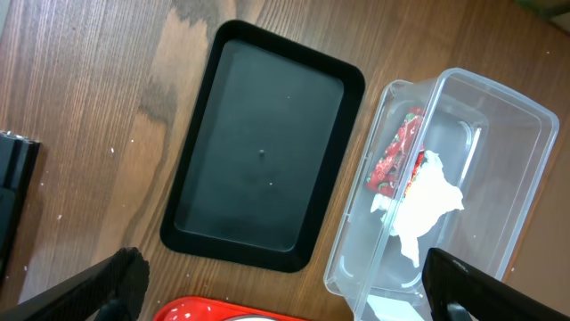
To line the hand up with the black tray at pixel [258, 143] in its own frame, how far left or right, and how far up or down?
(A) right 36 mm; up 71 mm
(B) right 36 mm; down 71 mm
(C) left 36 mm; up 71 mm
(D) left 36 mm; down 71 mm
(D) left 36 mm; down 71 mm
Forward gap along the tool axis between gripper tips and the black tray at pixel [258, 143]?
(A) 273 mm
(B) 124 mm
(A) 273 mm
